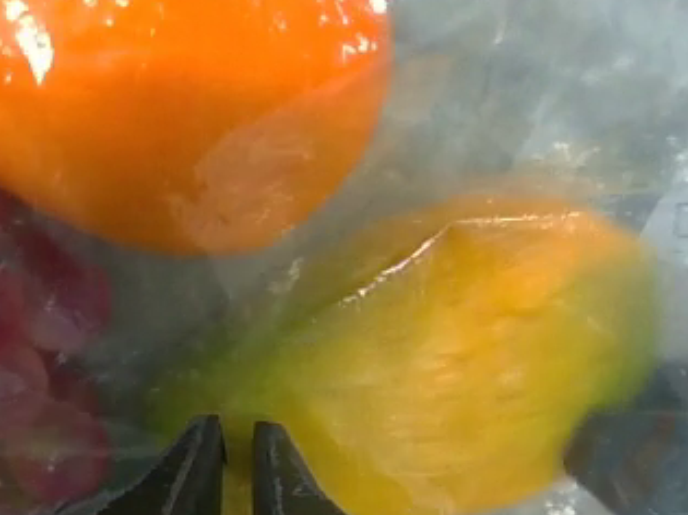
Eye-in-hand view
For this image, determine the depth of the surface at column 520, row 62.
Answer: 0.221 m
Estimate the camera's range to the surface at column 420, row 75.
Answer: 0.208 m
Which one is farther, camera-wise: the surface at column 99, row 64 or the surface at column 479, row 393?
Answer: The surface at column 479, row 393
